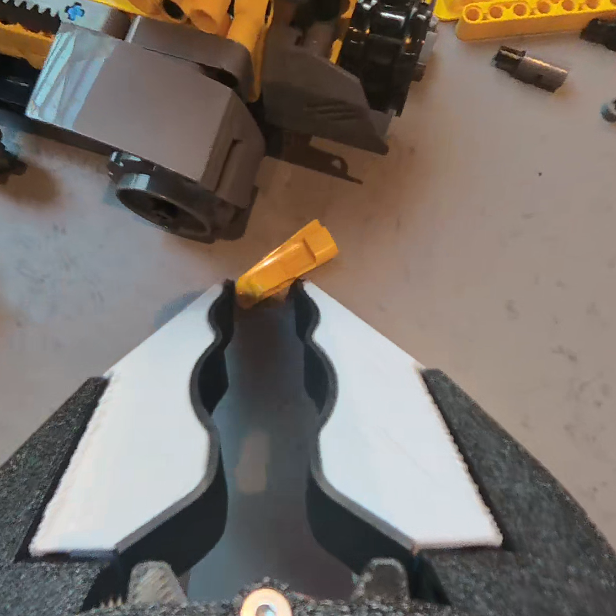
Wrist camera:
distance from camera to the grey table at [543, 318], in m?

0.156 meters

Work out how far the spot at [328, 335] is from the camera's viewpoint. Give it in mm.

109 millimeters

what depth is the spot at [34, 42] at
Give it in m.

0.119 meters

